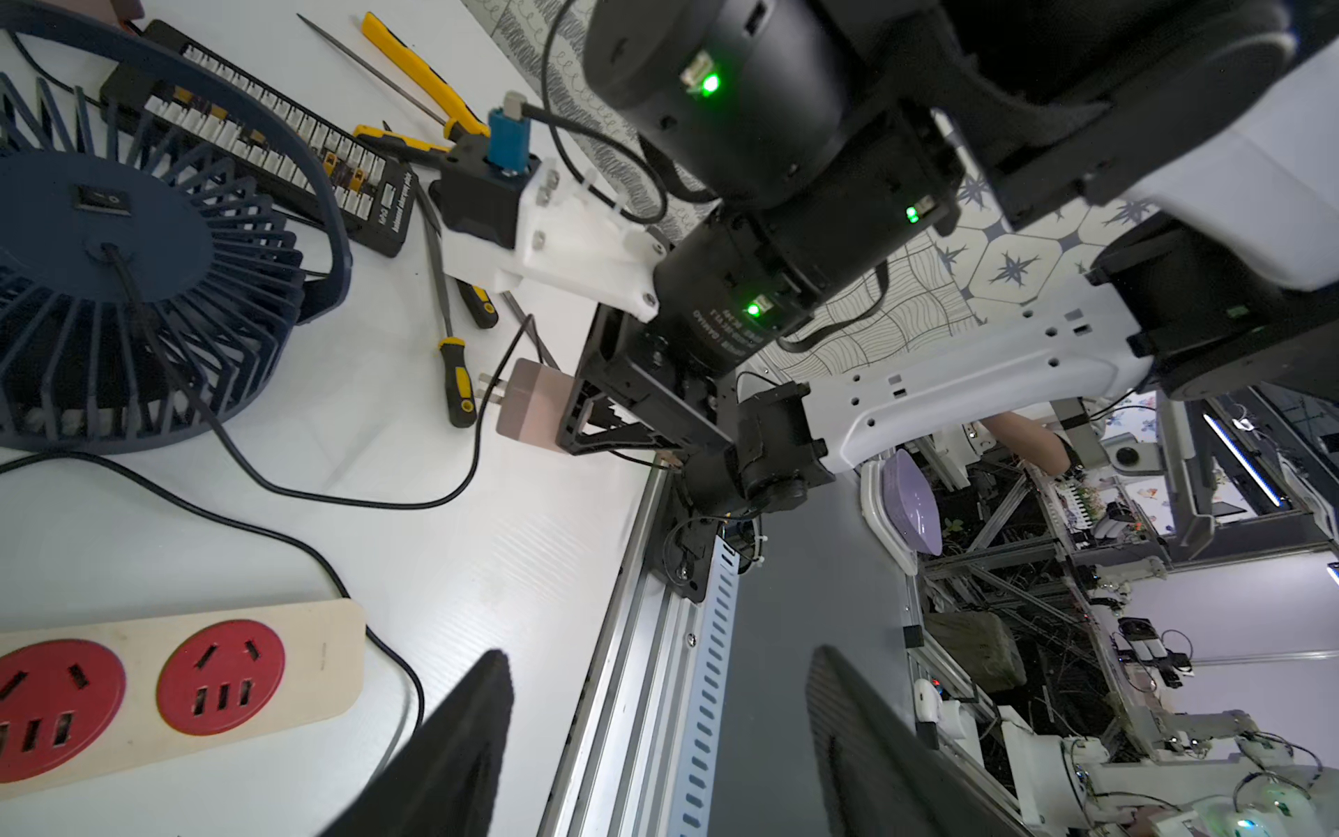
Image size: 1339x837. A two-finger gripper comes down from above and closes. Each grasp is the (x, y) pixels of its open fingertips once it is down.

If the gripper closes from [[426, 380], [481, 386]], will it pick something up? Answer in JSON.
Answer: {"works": false, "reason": "blocked"}

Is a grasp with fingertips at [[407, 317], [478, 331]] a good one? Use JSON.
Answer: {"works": false, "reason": "slips"}

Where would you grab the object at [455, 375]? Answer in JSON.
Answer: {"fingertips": [[407, 352], [487, 353]]}

